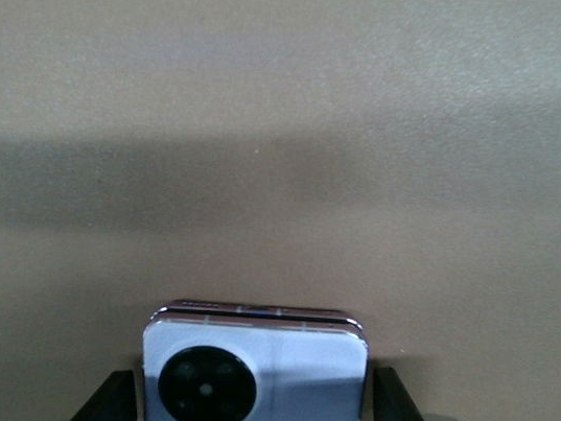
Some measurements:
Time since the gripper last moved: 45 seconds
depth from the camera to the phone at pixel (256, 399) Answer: about 127 millimetres
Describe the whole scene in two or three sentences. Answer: A pale, lavender-tinted phone with a large round black camera area sits at the bottom edge, with a dark gripper finger on either side. The rest of the view is a plain tan-grey surface with soft reflections and a broad, blurry darker band across it.
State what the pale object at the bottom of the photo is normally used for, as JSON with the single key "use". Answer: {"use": "making calls, sending messages and taking pictures"}
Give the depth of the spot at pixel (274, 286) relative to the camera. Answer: about 135 millimetres
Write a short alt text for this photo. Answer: Pale phone between dark gripper fingers
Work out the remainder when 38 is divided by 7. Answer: The remainder is 3.
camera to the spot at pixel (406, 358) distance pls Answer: about 139 millimetres
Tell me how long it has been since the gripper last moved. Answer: It has been 45 seconds since the gripper last moved.
